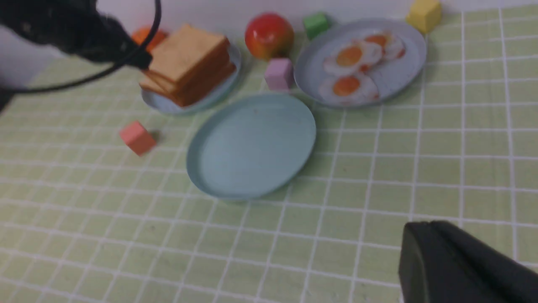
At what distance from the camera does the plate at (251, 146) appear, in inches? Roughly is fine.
21 in
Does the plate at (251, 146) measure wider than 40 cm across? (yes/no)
no
